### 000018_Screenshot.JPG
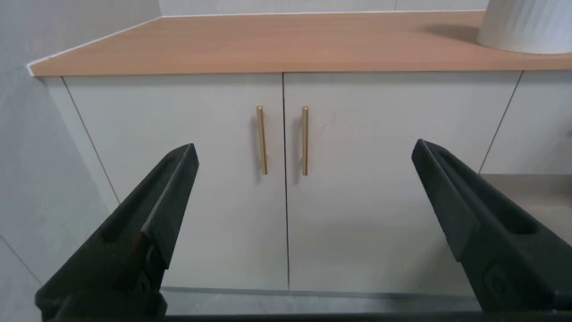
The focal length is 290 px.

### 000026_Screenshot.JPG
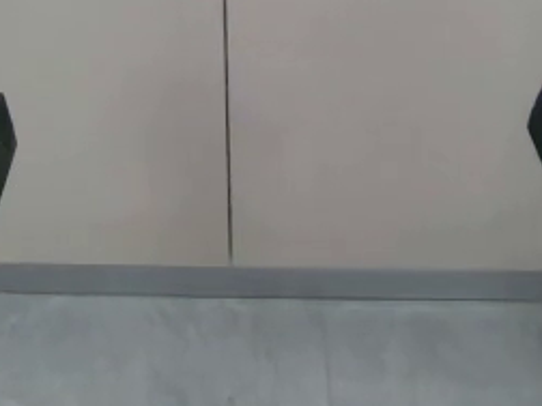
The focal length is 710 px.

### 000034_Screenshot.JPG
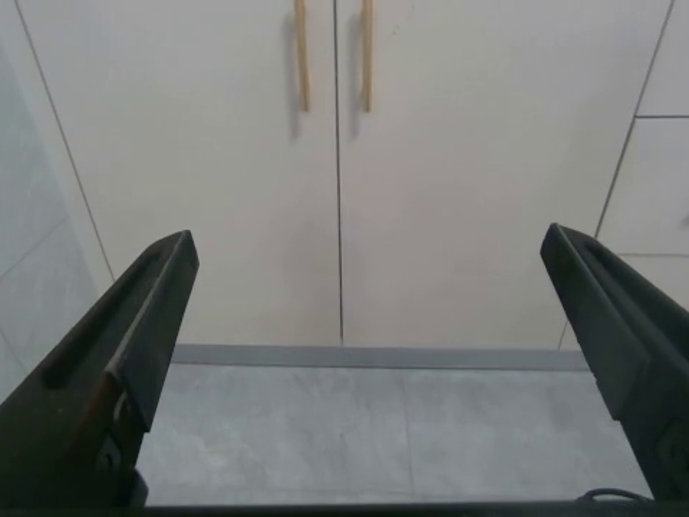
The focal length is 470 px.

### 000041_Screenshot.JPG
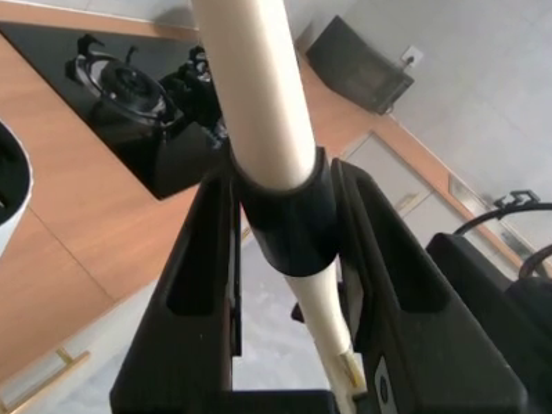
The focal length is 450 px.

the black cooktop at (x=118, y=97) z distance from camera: 77 centimeters.
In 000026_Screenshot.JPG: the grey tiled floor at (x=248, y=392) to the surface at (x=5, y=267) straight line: 36 centimeters.
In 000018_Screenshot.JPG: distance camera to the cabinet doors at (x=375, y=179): 62 centimeters.
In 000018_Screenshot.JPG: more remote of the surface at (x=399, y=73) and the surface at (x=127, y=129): The surface at (x=127, y=129).
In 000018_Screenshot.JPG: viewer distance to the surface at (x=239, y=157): 60 centimeters.
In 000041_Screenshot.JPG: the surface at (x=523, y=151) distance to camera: 166 centimeters.
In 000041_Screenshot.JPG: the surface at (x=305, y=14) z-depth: 160 centimeters.
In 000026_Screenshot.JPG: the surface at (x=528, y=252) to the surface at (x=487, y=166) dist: 15 centimeters.
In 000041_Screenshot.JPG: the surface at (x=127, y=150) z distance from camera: 69 centimeters.
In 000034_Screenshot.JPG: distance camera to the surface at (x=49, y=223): 70 centimeters.
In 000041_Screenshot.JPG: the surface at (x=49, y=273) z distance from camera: 45 centimeters.
